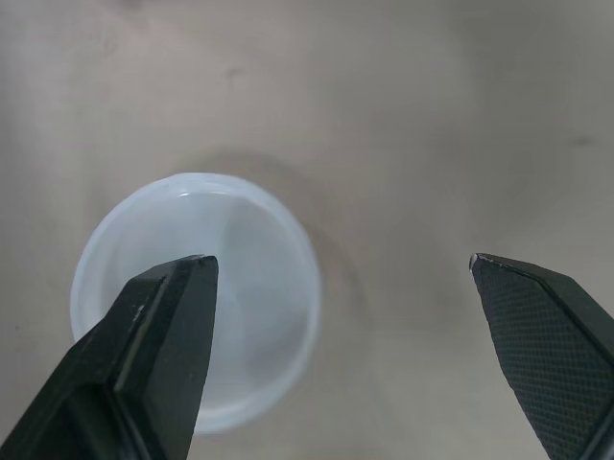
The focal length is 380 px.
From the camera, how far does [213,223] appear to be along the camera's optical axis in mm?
120

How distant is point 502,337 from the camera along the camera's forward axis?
0.09 meters

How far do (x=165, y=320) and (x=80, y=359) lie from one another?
0.01 metres

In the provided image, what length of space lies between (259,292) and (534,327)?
74mm

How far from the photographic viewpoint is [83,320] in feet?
0.36

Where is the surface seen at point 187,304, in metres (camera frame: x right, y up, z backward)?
(-0.023, -0.014, -0.073)

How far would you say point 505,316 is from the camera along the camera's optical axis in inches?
3.39

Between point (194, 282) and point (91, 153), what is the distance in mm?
99

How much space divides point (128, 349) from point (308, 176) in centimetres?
9.0

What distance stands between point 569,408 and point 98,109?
176mm

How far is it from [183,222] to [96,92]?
3.14 inches

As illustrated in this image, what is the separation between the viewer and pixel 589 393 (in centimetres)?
6.1

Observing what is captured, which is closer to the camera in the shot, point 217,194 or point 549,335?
point 549,335

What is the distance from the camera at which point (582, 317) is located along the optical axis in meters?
0.07

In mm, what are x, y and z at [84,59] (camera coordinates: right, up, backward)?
(-94, 72, -157)

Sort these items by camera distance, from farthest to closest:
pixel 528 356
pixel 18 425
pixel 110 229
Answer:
pixel 110 229
pixel 528 356
pixel 18 425

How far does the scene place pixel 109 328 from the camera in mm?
62

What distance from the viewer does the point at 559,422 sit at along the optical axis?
67 mm

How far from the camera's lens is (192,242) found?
11.8 cm

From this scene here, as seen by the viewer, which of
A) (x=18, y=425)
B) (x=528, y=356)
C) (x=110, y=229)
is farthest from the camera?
(x=110, y=229)

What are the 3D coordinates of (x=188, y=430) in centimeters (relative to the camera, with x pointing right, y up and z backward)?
(-2.3, -3.8, -7.1)

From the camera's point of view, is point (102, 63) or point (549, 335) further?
point (102, 63)
